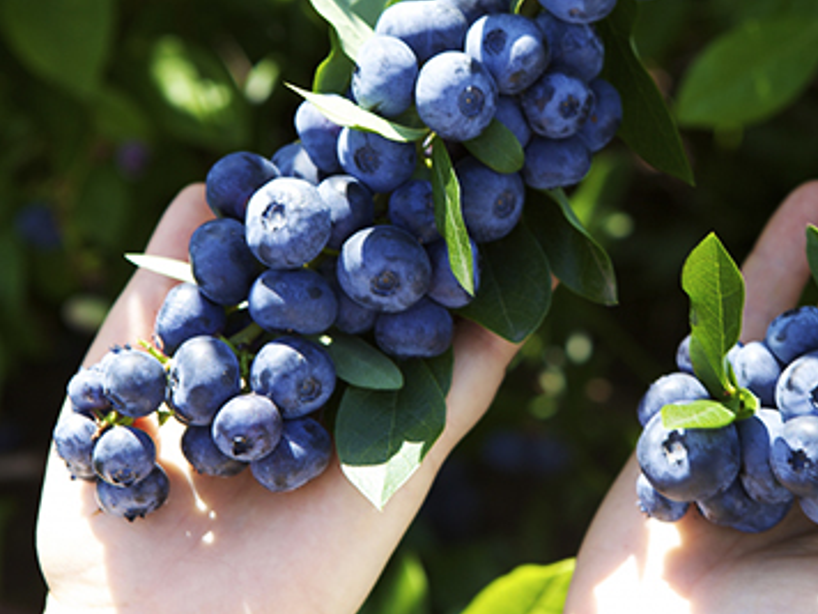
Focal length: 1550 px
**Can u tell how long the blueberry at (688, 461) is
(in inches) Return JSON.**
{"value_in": 0.7}

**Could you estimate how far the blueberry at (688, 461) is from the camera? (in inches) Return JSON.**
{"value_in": 10.3}

